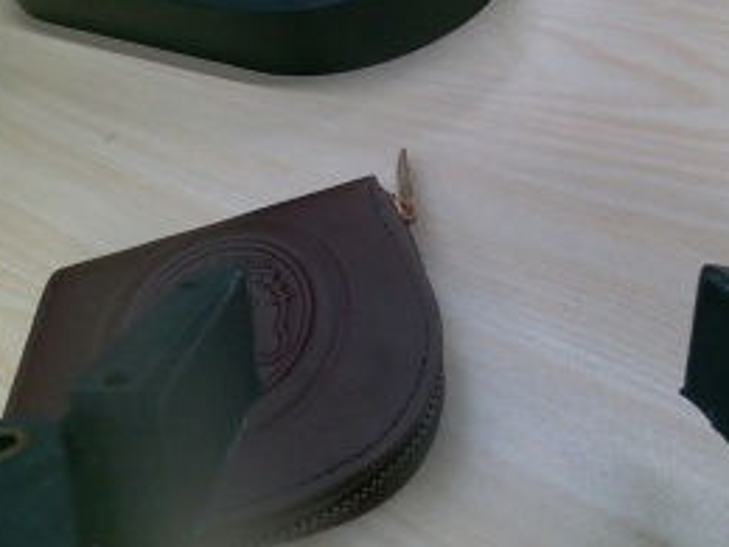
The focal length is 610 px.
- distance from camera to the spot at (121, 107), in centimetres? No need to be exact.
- 26 cm.
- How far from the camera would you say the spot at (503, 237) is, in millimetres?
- 178 mm.
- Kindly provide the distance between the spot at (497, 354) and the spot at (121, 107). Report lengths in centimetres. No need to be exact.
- 19 cm.
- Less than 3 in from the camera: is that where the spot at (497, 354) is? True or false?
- False.
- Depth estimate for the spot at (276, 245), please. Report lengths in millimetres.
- 165 mm.
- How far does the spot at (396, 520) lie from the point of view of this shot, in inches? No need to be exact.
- 6 in.
